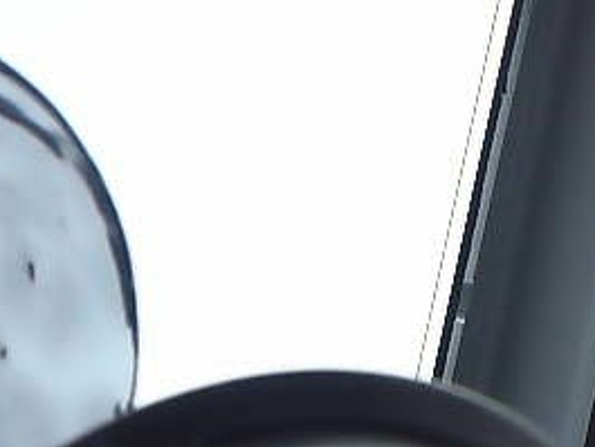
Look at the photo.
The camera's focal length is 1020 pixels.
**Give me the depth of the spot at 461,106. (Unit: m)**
0.443

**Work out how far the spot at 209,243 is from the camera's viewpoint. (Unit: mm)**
300

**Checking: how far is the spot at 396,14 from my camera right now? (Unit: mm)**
380

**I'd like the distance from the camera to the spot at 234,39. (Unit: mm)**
298

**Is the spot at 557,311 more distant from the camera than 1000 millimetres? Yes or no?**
No

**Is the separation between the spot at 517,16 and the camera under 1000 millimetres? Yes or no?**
Yes

